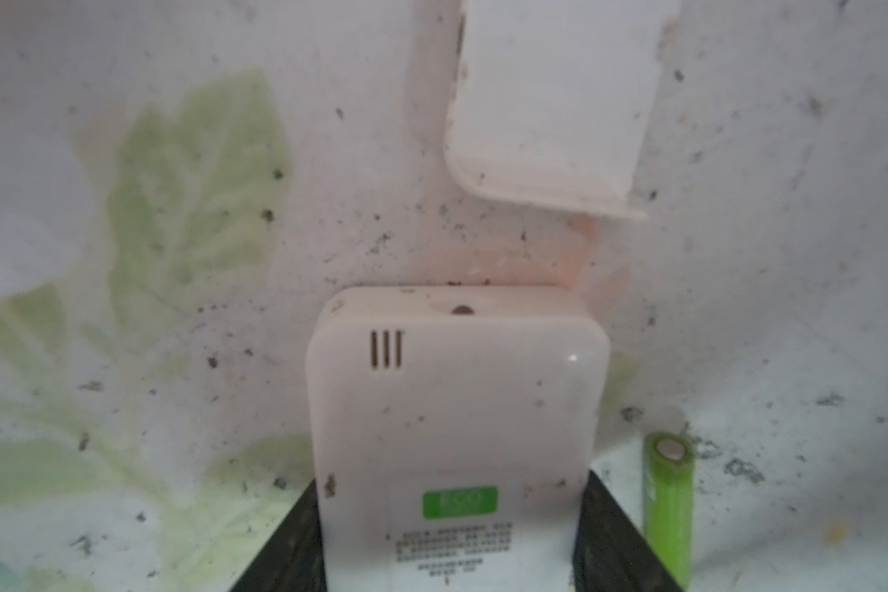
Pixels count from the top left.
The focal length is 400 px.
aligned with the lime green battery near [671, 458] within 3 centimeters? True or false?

False

